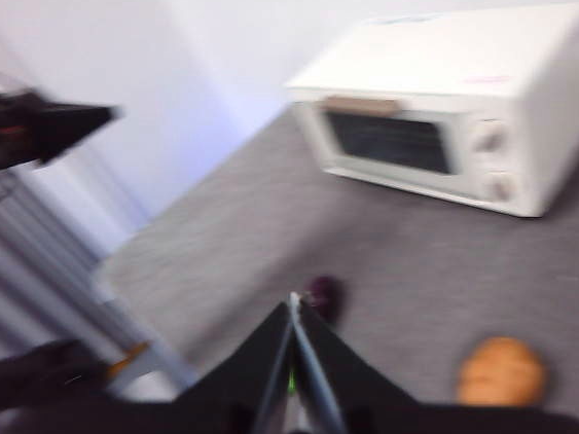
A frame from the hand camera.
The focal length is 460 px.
Please report the distance between the lens and pixel [554, 303]. Give it in centimeters.

51

Depth to the eggplant near [320, 293], please. Give it in centimeters.

61

Order pixel [473, 223] and pixel [301, 403] by distance to the camera: which is closest?

pixel [301, 403]

Looking at this photo, is pixel [38, 190] or pixel [577, 320] farther from where the picture was taken?

pixel [38, 190]

I'd like the distance from the camera to pixel [136, 284]. Give it in centimeters.

85

Estimate the camera's range to pixel [249, 163]. Give it in centimeters.

101

Calculate the distance from pixel [473, 223] to the eggplant near [320, 293]. Give it in centimeters.

23

